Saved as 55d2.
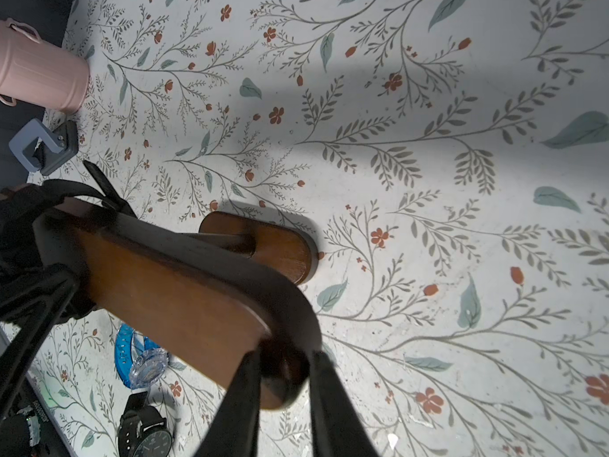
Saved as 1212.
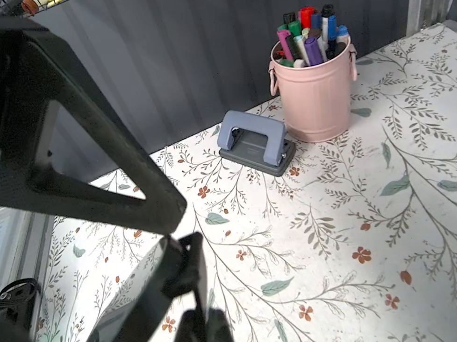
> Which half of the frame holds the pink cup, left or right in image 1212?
right
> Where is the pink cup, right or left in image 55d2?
left
